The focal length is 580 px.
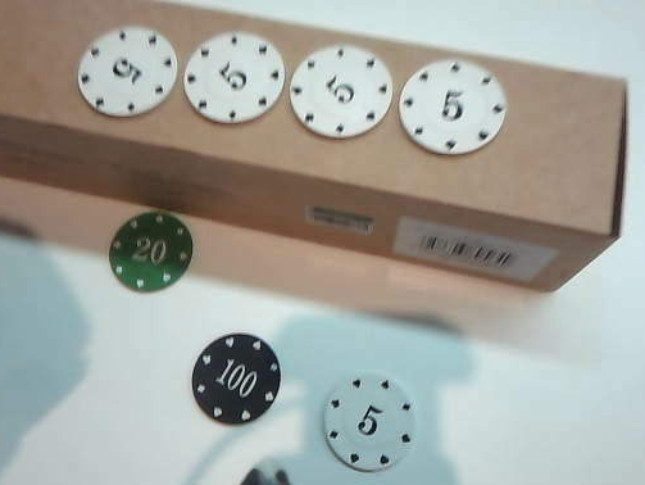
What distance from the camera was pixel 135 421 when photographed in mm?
251

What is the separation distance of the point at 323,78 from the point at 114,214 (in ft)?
0.417

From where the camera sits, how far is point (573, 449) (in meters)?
0.240

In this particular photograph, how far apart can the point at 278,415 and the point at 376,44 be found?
15.7 cm

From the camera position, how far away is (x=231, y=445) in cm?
24.6

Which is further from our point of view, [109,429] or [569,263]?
[109,429]

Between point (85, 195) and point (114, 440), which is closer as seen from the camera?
point (114, 440)

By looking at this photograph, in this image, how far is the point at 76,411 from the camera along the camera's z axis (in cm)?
25.3

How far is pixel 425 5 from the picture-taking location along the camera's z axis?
312 mm

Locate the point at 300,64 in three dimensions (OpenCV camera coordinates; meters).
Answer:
(-0.008, -0.068, 0.224)

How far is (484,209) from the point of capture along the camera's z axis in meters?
0.204

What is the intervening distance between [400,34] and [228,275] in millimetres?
155

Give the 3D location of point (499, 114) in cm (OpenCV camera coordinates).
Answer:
(6.4, -4.6, 21.2)

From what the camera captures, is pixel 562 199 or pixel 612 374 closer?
pixel 562 199

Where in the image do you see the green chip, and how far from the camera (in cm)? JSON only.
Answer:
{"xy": [150, 250], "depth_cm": 27.3}

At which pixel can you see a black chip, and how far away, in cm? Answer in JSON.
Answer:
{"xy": [236, 376], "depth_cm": 25.3}

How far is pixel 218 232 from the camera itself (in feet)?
0.906

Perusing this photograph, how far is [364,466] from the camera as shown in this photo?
0.787 ft

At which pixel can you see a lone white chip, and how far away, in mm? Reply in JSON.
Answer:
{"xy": [371, 421], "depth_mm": 245}

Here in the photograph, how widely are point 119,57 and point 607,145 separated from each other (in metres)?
0.184
